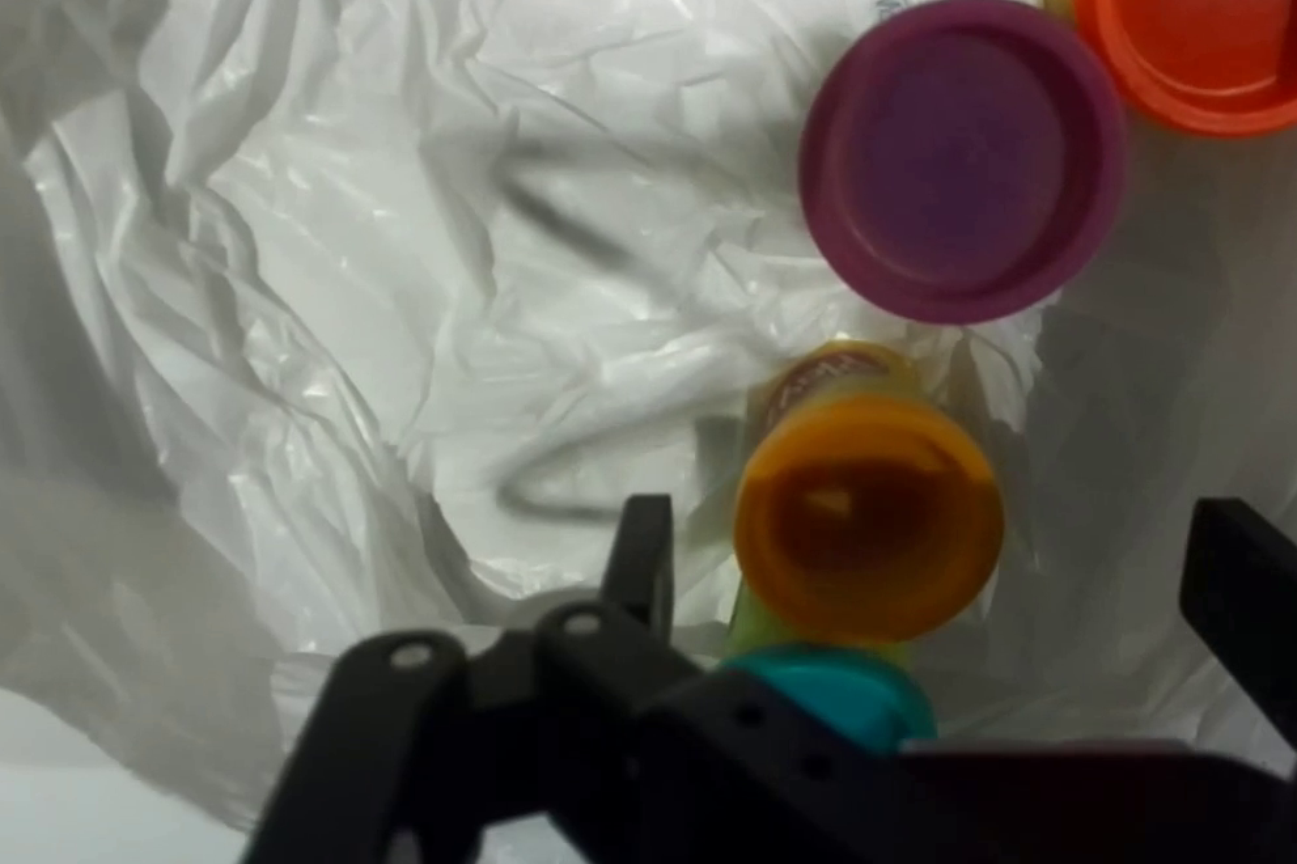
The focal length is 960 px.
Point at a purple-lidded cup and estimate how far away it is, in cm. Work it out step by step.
Position in the image: (965, 159)
Edges: (843, 281), (1082, 42)
Apparent span = √((1082 - 843)² + (281 - 42)²) = 338 px
Physical span ≈ 5.0 cm
Distance = focal length × physical span / apparent span = 960 × 5.0 / 338 = 14.2 cm
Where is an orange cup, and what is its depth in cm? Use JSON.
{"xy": [870, 512], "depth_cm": 18.2}
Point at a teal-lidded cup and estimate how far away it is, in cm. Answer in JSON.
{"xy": [831, 687], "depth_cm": 18.4}
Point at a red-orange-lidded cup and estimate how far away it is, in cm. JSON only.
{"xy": [1245, 25], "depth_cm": 14.7}
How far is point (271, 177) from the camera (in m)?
0.20
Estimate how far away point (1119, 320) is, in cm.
21.2
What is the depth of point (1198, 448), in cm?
20.9
